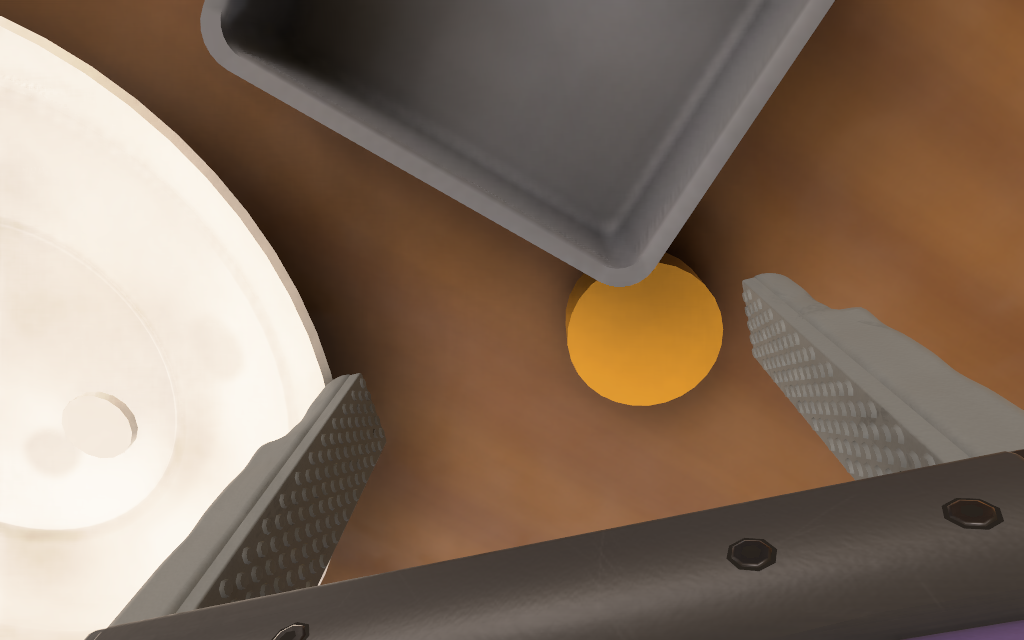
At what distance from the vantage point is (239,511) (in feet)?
0.41

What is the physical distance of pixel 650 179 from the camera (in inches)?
7.56

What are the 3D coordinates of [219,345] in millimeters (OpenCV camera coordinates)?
(-97, 9, 212)

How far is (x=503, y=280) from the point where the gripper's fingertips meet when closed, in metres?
0.04

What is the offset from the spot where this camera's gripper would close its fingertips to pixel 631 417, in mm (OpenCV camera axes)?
(31, 22, 43)

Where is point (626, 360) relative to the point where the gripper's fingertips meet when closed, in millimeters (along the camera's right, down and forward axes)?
(24, 0, 17)

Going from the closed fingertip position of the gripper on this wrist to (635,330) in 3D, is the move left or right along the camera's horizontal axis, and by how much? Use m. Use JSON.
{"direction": "right", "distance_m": 0.026}

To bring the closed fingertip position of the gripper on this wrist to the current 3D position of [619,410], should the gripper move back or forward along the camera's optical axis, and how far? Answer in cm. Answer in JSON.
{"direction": "forward", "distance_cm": 4.3}

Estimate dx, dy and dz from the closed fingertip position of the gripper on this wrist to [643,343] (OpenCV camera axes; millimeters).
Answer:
(29, -6, 14)

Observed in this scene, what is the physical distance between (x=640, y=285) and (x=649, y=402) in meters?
0.04

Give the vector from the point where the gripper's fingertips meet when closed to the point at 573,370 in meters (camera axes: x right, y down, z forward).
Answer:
(0.009, 0.005, 0.038)

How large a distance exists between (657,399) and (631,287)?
0.04 meters

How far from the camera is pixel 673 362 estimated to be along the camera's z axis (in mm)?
201

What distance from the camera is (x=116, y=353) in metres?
0.22

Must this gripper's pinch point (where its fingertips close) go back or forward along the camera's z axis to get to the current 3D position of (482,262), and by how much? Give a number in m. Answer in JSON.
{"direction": "forward", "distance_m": 0.026}

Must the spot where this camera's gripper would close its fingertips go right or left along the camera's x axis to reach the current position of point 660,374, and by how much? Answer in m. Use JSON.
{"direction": "right", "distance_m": 0.035}

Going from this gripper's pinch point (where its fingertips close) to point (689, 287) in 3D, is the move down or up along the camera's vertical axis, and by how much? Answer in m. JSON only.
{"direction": "up", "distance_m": 0.023}

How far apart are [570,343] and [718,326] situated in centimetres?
4.6

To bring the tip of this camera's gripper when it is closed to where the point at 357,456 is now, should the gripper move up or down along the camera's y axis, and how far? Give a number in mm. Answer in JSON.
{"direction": "down", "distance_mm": 24}

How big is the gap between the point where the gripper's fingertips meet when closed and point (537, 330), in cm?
3.5
